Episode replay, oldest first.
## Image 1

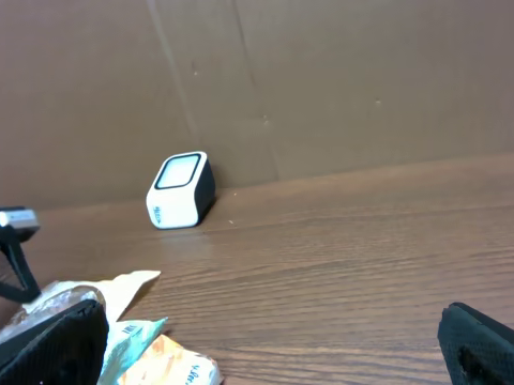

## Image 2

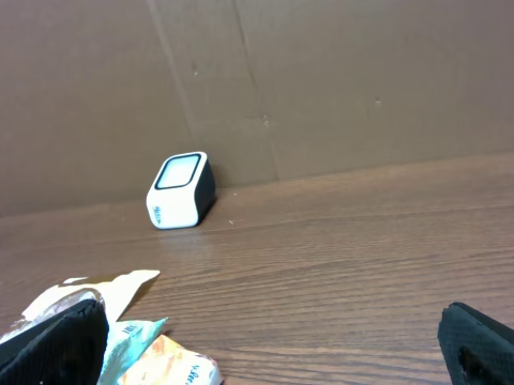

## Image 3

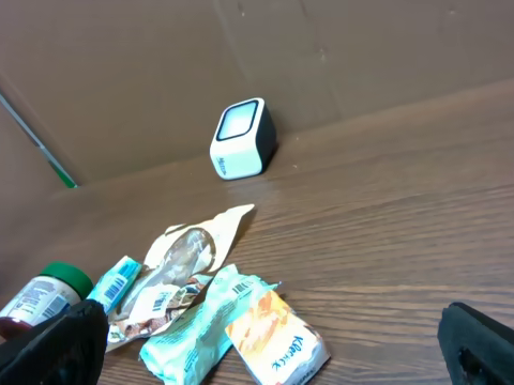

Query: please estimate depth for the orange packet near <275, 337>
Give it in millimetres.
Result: About 257 mm.
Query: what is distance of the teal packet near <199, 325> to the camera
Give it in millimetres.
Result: Roughly 302 mm.
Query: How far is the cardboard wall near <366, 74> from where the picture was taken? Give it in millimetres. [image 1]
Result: It's about 544 mm away.
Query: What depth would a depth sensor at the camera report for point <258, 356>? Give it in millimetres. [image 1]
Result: Approximately 312 mm.
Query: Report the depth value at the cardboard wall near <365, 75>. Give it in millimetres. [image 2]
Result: It's roughly 545 mm from the lens.
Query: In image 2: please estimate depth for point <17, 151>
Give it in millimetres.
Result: It's roughly 812 mm from the lens.
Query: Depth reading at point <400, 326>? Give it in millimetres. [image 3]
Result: About 251 mm from the camera.
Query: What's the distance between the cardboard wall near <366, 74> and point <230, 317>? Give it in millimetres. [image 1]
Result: Around 419 mm.
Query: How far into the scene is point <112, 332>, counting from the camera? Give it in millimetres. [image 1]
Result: 358 mm or so.
